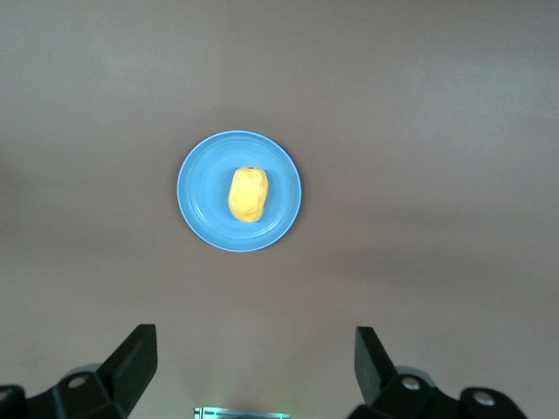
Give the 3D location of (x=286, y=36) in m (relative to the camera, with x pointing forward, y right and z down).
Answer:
(0.505, 0.008, -0.263)

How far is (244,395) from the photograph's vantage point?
2.204 feet

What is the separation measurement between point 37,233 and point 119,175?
18.6 cm

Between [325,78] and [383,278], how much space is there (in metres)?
0.35

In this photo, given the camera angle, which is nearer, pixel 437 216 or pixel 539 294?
pixel 437 216

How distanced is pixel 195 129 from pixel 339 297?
384mm

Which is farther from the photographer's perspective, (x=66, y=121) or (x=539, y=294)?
(x=539, y=294)

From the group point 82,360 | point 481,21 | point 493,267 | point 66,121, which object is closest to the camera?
point 481,21

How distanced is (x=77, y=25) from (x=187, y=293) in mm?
462

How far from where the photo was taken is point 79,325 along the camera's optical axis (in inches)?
24.78

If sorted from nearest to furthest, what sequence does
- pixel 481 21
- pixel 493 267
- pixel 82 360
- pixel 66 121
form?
pixel 481 21
pixel 66 121
pixel 493 267
pixel 82 360

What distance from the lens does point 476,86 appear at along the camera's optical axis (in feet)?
1.72

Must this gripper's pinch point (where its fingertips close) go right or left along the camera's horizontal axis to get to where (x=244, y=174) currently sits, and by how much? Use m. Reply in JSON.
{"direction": "left", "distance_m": 0.047}

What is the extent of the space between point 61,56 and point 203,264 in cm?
39.6

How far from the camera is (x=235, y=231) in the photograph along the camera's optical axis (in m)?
0.57

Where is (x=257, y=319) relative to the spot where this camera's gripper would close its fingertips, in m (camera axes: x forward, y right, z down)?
(0.463, -0.035, 0.143)

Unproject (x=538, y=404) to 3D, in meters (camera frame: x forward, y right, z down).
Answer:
(0.675, 0.515, 0.389)

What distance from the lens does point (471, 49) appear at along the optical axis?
510mm

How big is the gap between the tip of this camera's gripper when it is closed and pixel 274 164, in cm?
40.8

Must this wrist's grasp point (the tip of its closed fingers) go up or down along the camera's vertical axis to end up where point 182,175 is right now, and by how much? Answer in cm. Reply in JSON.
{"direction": "up", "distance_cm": 11.7}

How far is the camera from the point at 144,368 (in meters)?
0.14

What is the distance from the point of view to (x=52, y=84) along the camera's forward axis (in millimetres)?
522

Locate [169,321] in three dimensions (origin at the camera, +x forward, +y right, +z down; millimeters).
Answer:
(628, -210, 207)

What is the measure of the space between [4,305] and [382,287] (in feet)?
2.27

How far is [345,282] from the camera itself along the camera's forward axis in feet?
1.99

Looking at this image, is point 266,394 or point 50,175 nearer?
point 50,175

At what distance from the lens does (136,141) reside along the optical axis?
0.55 meters
